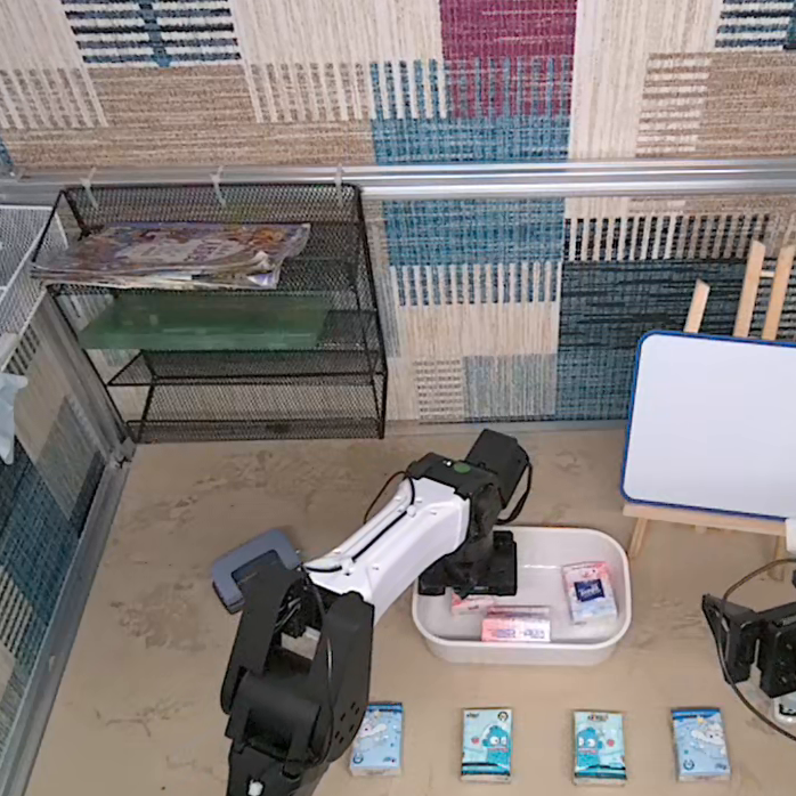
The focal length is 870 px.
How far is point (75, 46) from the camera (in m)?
0.847
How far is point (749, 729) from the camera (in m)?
0.943
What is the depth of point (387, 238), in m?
1.037
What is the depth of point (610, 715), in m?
0.926
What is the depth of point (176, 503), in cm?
115.2
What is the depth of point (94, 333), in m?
0.937
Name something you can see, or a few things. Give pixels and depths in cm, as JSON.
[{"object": "pink white tissue pack", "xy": [496, 628], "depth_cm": 92.7}, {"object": "pink blue tissue pack", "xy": [591, 595], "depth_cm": 101.5}, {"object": "black wire mesh shelf", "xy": [230, 311], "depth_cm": 108.5}, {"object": "blue framed whiteboard", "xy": [711, 422], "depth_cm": 95.4}, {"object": "colourful magazine on shelf", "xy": [206, 254], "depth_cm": 87.2}, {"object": "green board on shelf", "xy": [127, 318], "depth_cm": 101.7}]
